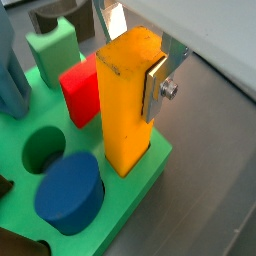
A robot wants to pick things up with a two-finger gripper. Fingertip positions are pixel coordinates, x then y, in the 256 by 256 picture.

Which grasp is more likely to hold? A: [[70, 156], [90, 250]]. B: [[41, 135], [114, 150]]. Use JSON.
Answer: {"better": "A", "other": "misses"}

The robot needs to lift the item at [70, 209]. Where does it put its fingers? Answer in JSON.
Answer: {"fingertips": [[34, 189], [121, 208]]}

